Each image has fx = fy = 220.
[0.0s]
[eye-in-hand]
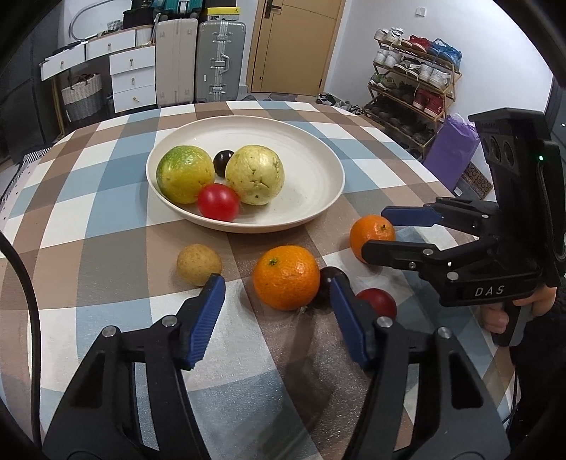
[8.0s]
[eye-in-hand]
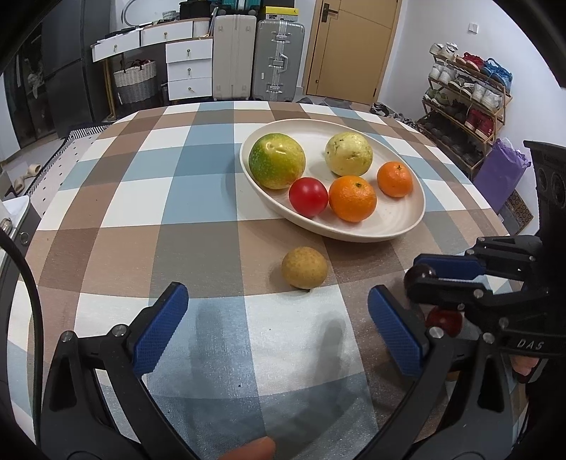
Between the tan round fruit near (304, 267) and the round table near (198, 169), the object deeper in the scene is the round table.
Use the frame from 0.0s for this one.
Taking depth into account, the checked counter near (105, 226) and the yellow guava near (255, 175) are 16.2cm apart.
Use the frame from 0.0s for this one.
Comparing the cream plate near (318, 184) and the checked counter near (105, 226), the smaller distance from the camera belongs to the checked counter.
